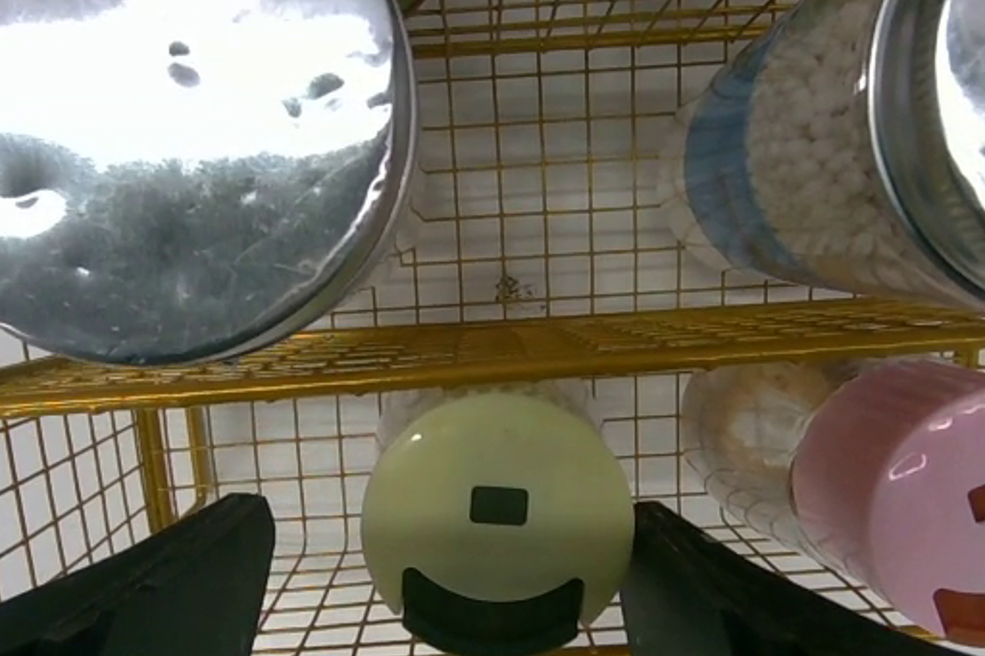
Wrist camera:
**Question:** Does the silver-lidded jar at 143,154 lie on the left-hand or right-hand side of the gripper?
**Answer:** left

